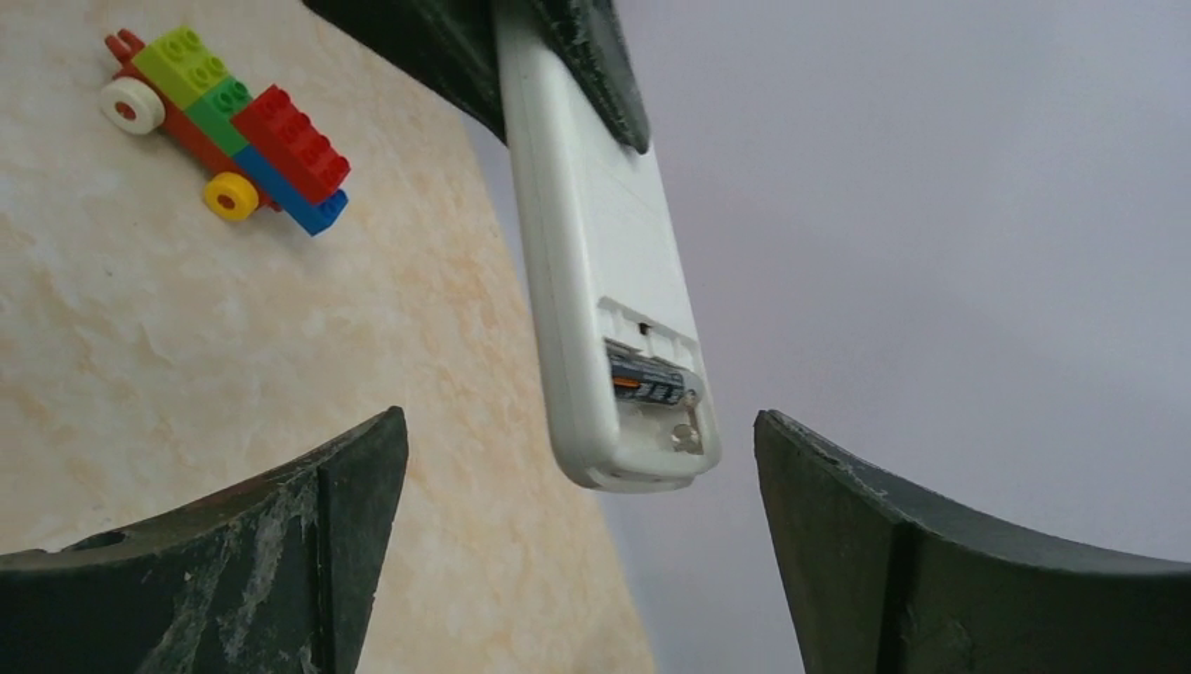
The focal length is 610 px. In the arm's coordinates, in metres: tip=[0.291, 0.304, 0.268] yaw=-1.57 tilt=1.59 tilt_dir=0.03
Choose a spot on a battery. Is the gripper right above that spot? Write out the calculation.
Battery: at (655, 382)
Where the gripper would land: (579, 424)
Gap right in the picture ≈ -0.011 m (measured parallel to the ground, though from here the point appears right of the landing spot)
Gap up in the picture ≈ -0.005 m (measured parallel to the ground, though from here the point appears above the landing spot)
Picture right, in the arm's axes = (cos(yaw), sin(yaw)) = (cos(-1.57), sin(-1.57)) = (0.001, -1.000)
Picture up, in the arm's axes = (-sin(yaw), cos(yaw)) = (1.000, 0.001)
Move = gap right · picture right + gap up · picture up = -0.011 · (0.001, -1.000) + (-0.005) · (1.000, 0.001) = (-0.005, 0.011) m
Target = tip + move = (0.291, 0.304) + (-0.005, 0.011) = (0.286, 0.315) m
Length of the move = √((-0.005)² + 0.011²) = 0.012 m
Lined up (within 0.02 m)? 0.012 < 0.02, so yes
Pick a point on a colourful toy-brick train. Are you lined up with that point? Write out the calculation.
Colourful toy-brick train: at (278, 169)
Where the gripper would land: (579, 424)
Gap right in the picture ≈ -0.032 m
Gap up in the picture ≈ 0.234 m
Picture right, in the arm's axes = (cos(yaw), sin(yaw)) = (cos(-1.57), sin(-1.57)) = (0.001, -1.000)
Picture up, in the arm's axes = (-sin(yaw), cos(yaw)) = (1.000, 0.001)
Move = gap right · picture right + gap up · picture up = -0.032 · (0.001, -1.000) + 0.234 · (1.000, 0.001) = (0.234, 0.032) m
Target = tip + move = (0.291, 0.304) + (0.234, 0.032) = (0.525, 0.336) m
Length of the move = √(0.234² + 0.032²) = 0.236 m
Lined up (within 0.02 m)? 0.236 ≥ 0.02, so no
